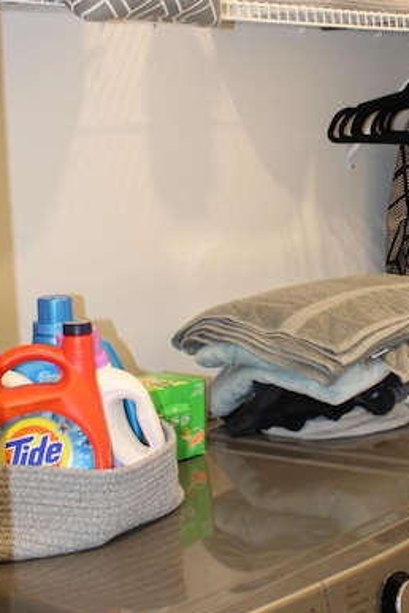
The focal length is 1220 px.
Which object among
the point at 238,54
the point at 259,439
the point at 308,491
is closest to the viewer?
the point at 308,491

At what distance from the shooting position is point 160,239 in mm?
2125

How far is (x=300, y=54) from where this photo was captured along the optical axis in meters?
2.38

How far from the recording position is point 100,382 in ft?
4.87

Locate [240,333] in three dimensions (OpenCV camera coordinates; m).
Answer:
(0.05, 0.04, 1.83)

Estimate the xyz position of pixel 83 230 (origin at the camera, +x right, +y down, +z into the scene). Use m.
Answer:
(-0.19, -0.12, 1.99)

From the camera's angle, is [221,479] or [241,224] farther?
[241,224]

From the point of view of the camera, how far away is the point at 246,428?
1891 mm

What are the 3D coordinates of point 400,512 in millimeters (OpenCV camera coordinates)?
(231, 242, 1435)

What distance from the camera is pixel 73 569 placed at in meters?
1.34

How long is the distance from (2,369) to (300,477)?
1.48ft

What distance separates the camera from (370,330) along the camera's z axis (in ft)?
5.81

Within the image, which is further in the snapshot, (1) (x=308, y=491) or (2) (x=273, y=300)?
(2) (x=273, y=300)

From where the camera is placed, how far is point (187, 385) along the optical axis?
1771 mm

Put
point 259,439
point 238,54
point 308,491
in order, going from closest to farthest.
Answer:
point 308,491 → point 259,439 → point 238,54

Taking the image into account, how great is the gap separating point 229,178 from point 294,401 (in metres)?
0.55

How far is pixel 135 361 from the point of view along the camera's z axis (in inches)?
82.6

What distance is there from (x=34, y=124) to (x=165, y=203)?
317 millimetres

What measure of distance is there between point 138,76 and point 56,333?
0.67 metres

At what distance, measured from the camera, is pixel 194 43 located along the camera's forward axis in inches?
85.3

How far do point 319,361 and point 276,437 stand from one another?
0.19 m

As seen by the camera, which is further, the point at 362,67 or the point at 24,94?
the point at 362,67

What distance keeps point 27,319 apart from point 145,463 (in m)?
0.53
